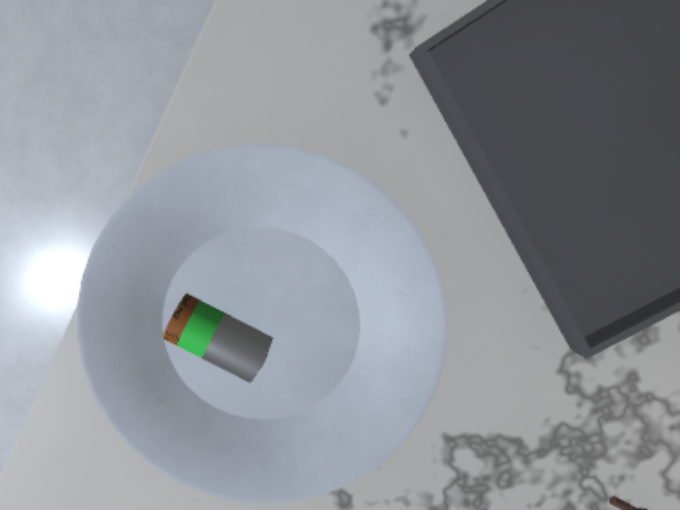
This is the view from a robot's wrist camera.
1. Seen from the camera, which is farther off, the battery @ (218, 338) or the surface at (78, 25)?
the surface at (78, 25)
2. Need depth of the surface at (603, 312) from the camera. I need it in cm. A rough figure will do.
around 30 cm
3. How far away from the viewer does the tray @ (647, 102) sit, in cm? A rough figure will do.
around 29 cm
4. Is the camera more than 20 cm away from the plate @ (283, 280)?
yes
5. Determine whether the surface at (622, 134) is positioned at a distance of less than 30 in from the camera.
yes
